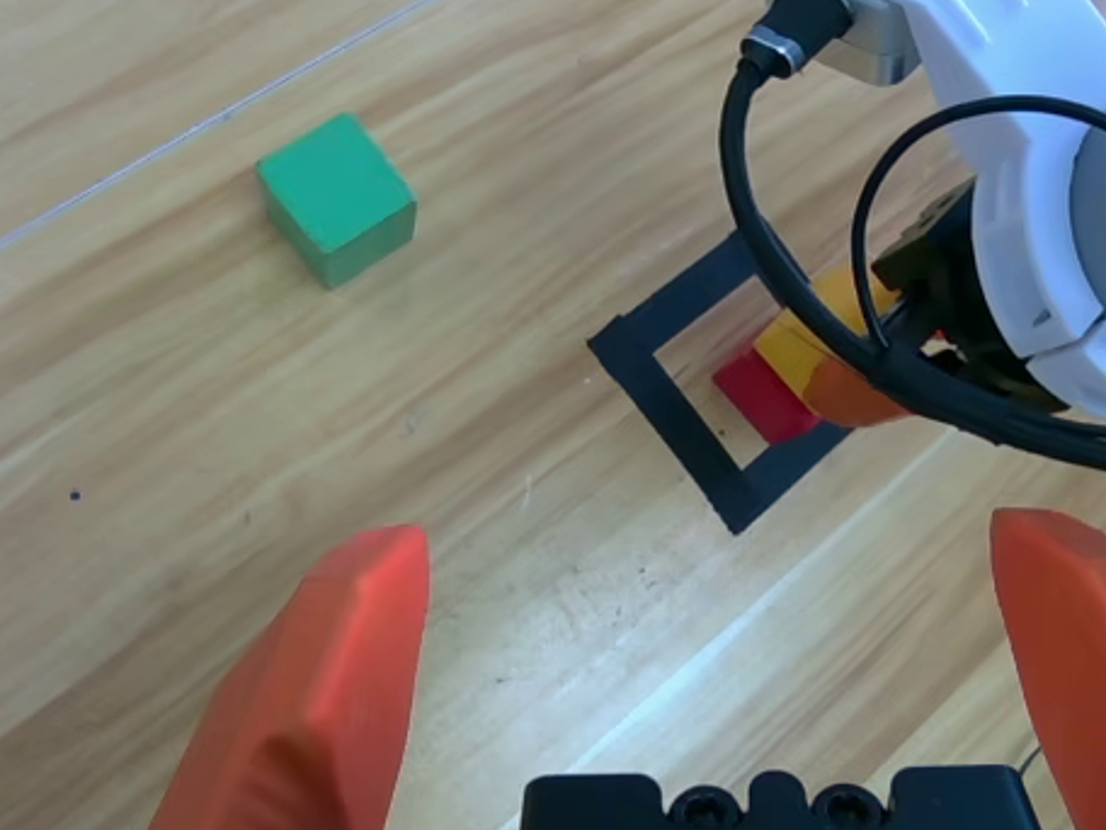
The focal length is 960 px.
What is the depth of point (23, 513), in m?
0.335
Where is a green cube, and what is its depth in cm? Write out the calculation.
Location: (340, 200)
Endpoints: (300, 138), (377, 259)
Size in pixels = √((377 − 300)² + (259 − 138)²) = 143 px
Real size ≈ 4.9 cm
Distance = focal length × real size ÷ size in pixels = 960 × 4.9 ÷ 143 = 32.9 cm
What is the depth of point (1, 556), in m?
0.332
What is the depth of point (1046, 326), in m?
0.221
